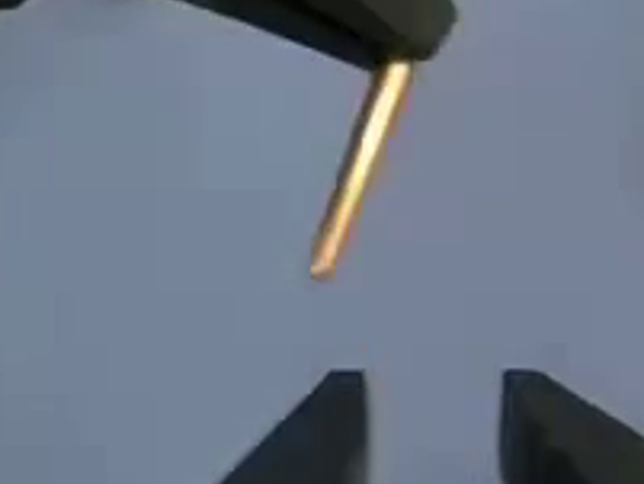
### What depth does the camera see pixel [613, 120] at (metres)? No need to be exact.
Roughly 0.31 metres.

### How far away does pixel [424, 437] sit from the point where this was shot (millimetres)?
Roughly 288 millimetres.

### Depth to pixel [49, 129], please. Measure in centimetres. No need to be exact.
Roughly 47 centimetres.

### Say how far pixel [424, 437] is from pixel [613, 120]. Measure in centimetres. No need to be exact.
Roughly 11 centimetres.

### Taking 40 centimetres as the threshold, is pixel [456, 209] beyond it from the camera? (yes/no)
No.

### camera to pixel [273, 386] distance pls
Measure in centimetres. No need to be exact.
Roughly 33 centimetres.

